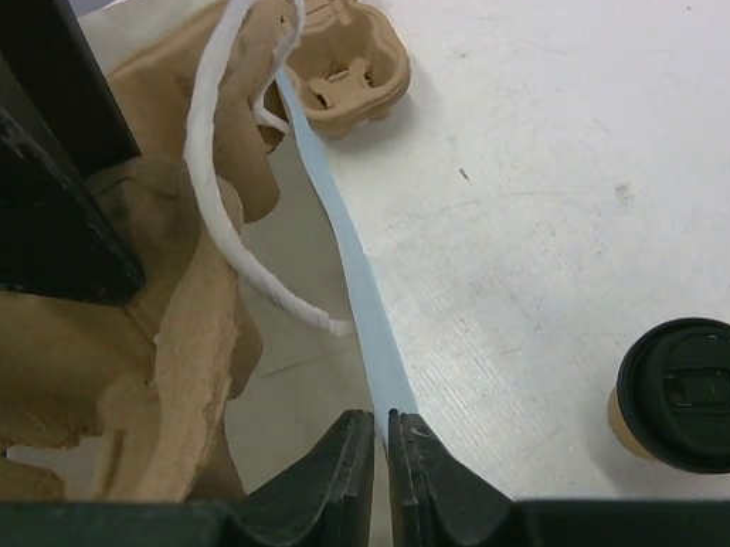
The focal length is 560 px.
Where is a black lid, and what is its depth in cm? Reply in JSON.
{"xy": [702, 390], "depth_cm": 29.8}
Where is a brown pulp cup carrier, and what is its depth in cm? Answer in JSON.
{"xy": [349, 67], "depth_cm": 49.6}
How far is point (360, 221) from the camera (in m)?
0.470
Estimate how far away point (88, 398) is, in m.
0.154
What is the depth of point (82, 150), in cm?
15.2
